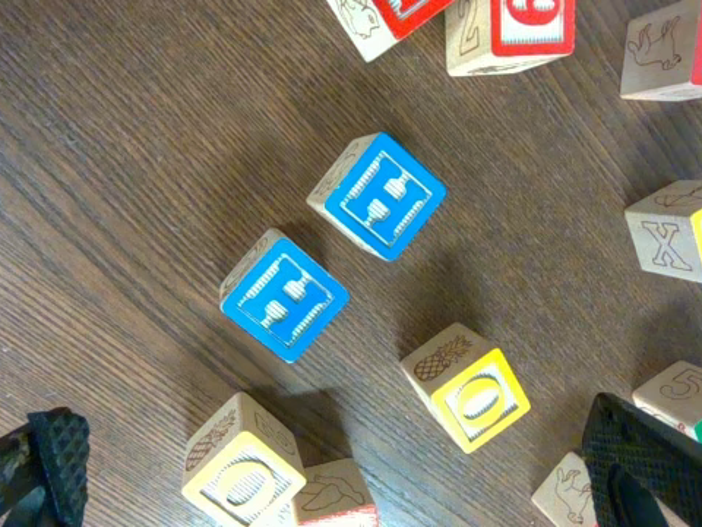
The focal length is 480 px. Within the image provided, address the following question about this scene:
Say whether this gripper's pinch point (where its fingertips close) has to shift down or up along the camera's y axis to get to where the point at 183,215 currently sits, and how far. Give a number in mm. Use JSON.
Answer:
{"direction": "up", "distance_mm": 51}

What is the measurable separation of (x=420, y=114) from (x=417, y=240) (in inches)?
1.86

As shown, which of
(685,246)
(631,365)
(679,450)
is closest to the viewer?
(679,450)

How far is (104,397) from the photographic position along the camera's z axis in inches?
6.57

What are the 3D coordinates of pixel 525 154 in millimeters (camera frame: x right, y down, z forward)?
(69, -43, 193)

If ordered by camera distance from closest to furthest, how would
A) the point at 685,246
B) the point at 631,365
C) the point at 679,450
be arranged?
1. the point at 679,450
2. the point at 685,246
3. the point at 631,365

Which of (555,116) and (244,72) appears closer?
(244,72)

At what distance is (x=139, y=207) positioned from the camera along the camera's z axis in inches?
6.25

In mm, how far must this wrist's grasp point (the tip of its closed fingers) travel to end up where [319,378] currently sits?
94

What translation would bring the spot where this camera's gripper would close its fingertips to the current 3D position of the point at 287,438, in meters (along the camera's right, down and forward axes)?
(-0.017, 0.033, 0.084)

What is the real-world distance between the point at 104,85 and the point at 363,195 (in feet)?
0.302

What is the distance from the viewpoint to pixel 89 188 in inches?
6.05

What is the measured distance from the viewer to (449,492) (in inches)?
8.42

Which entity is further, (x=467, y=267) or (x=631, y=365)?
(x=631, y=365)

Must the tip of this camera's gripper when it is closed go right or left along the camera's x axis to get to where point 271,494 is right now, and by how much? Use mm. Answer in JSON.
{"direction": "left", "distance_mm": 20}

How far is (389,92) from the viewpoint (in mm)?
174

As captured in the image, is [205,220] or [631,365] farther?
[631,365]

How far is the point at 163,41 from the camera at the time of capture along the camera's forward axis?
15.2 centimetres

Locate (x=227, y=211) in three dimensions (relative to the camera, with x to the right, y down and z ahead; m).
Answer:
(-0.044, -0.018, 0.167)

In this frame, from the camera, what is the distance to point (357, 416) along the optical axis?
0.195 m

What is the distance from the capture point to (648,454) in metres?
0.074

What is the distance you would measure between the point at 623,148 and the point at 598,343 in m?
0.085

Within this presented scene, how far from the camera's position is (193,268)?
167mm

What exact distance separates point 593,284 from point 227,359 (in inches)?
6.24

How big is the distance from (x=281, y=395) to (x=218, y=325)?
0.124ft

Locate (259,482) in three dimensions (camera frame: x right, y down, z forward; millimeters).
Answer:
(-31, 73, 156)

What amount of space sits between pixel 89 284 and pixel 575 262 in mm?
193
